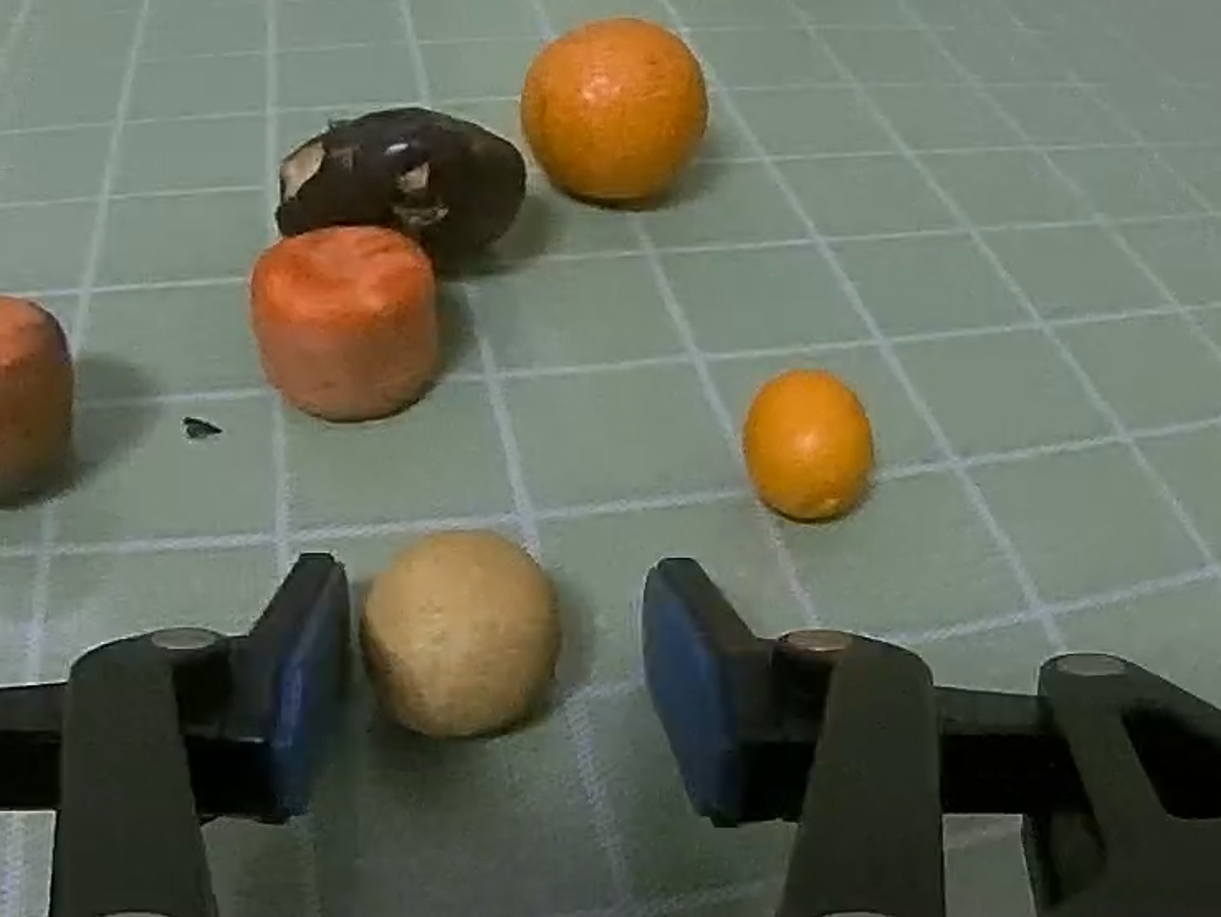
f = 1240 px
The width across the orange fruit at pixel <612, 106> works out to 4 cm.
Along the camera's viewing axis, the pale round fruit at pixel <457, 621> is 14 cm out.
